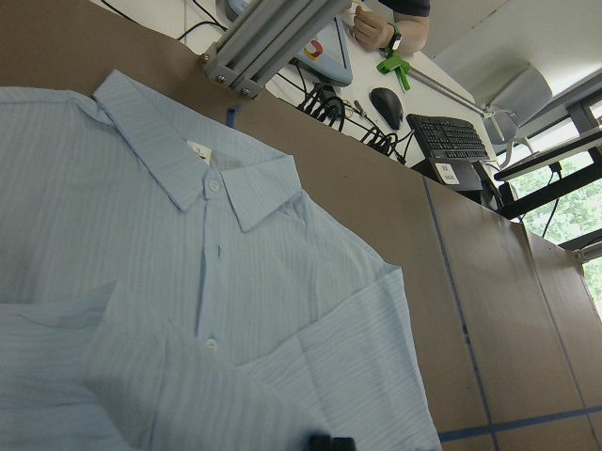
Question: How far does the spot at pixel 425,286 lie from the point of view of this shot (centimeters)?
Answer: Maybe 60 centimeters.

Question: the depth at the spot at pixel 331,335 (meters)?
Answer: Estimated at 0.43 meters.

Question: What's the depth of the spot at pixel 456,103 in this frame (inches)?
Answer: 57 inches from the camera.

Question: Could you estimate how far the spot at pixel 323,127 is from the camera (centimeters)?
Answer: Roughly 59 centimeters.

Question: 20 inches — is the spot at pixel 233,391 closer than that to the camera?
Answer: Yep

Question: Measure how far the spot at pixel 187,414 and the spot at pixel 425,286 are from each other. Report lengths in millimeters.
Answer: Somewhere around 482 millimeters.

